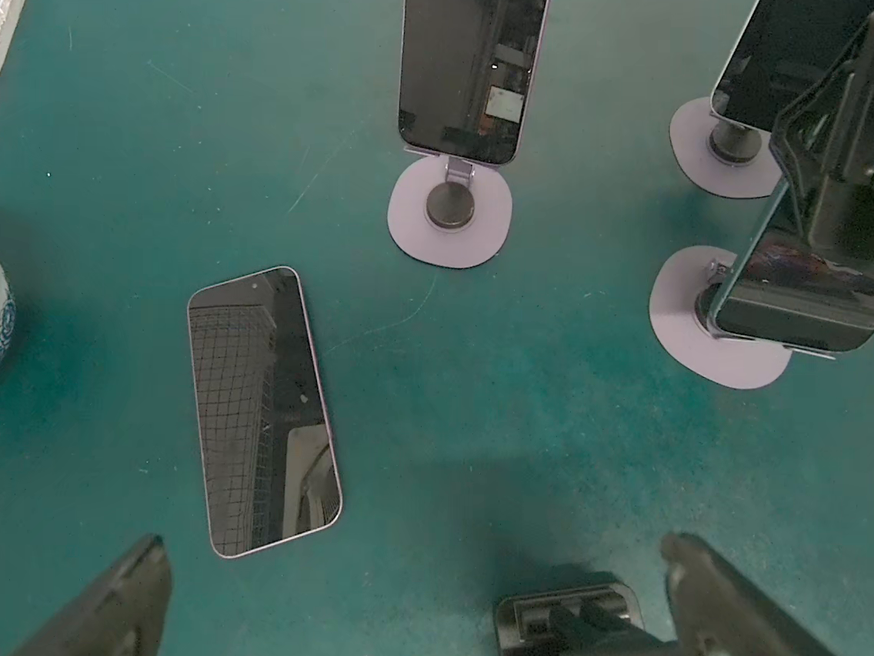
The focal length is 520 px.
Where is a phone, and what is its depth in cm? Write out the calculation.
Position in the image: (272, 486)
Opposite edges: (237, 278), (280, 542)
Size in pixels = sqrt((280 - 237)^2 + (542 - 278)^2) = 267 px
Physical size ≈ 14.9 cm
Distance = focal length * physical size / size in pixels = 520 * 14.9 / 267 = 29.0 cm
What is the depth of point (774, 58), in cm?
28.2
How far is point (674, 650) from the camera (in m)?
0.16
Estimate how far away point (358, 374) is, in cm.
30.6
